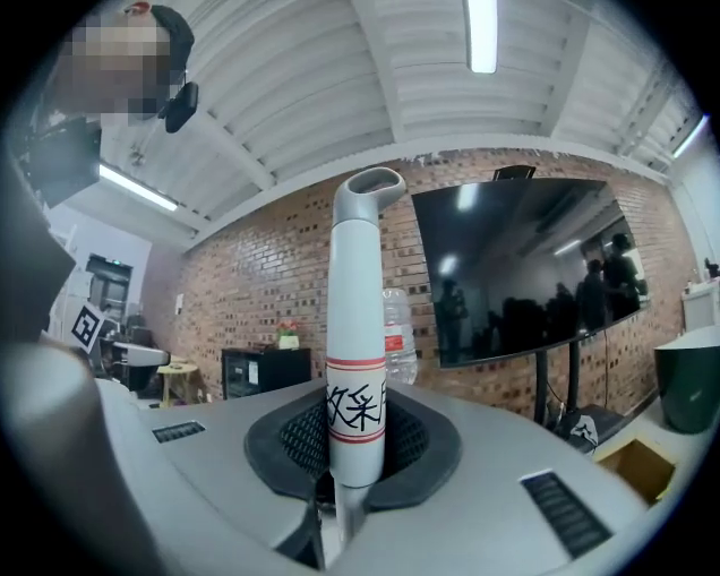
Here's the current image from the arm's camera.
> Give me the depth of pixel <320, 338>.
112.5 cm
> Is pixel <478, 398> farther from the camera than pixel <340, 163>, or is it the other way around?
pixel <340, 163>
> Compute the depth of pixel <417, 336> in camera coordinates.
95.5 cm
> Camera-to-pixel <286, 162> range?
165.5 cm
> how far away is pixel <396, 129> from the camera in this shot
122.2 cm
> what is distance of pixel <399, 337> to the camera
64.1 cm
